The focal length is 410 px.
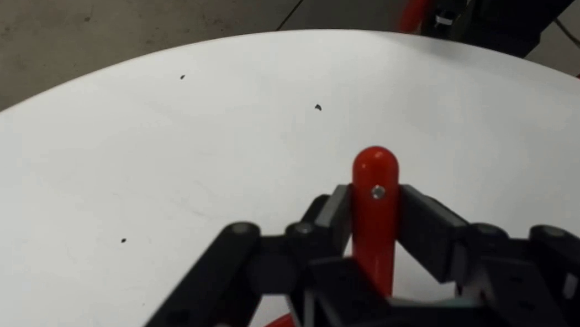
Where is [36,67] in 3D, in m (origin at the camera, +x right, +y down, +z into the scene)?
(-0.698, -0.263, 1.127)

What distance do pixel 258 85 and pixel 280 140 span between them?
0.048 meters

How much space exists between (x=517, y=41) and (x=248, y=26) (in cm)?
87.9

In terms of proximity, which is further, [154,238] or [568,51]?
[568,51]

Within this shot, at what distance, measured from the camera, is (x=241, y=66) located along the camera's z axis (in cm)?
31.3

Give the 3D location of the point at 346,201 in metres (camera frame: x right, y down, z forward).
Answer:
(0.022, 0.014, 0.155)

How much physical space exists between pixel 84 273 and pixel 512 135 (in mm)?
318

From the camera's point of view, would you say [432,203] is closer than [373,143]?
Yes

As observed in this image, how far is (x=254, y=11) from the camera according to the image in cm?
122.9

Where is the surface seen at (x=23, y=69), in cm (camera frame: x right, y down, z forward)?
(-73.0, -25.8, 112.2)

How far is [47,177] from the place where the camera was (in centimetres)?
27.7

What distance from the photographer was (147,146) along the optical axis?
0.945 feet

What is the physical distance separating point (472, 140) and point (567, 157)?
7.4 centimetres

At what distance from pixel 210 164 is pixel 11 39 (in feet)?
3.880

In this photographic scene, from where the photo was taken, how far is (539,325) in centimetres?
7.5

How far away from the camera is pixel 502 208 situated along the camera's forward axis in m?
0.287

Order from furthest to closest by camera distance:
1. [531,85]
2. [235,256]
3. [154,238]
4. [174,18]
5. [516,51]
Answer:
[174,18]
[516,51]
[531,85]
[154,238]
[235,256]

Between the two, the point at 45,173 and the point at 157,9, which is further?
the point at 157,9

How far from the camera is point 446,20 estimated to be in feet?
1.068

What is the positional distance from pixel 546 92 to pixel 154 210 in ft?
1.033

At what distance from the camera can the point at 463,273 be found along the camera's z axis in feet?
0.379

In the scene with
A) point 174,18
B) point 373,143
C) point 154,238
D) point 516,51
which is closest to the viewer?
point 154,238

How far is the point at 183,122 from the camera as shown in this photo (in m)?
0.295
